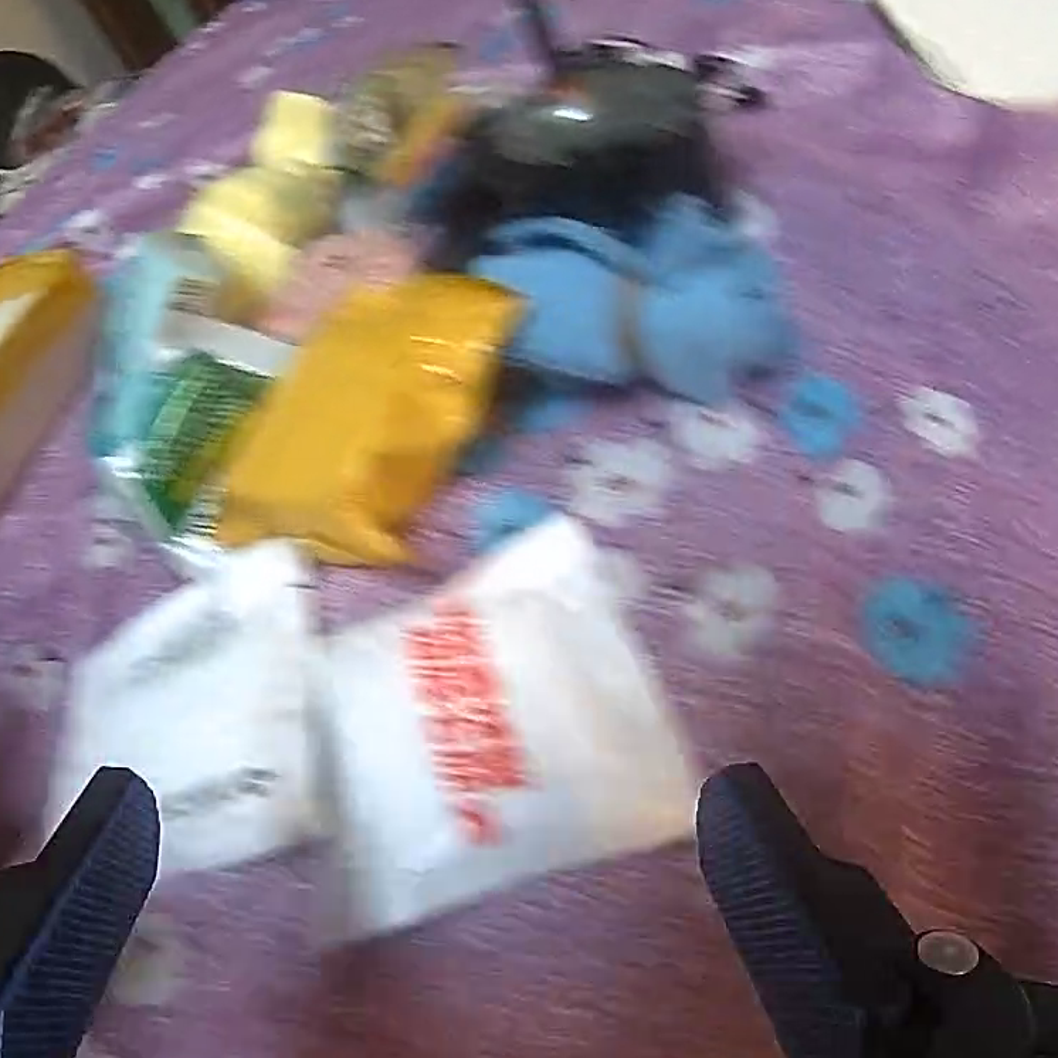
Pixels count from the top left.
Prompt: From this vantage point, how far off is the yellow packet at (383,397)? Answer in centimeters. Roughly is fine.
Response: The depth is 19 centimeters.

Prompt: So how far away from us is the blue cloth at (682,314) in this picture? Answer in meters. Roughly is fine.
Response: Close to 0.18 meters.

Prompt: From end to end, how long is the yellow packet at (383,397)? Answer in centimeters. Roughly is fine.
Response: I'd guess 7 centimeters.

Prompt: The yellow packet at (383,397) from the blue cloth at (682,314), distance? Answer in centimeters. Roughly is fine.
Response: Around 7 centimeters, point to point.

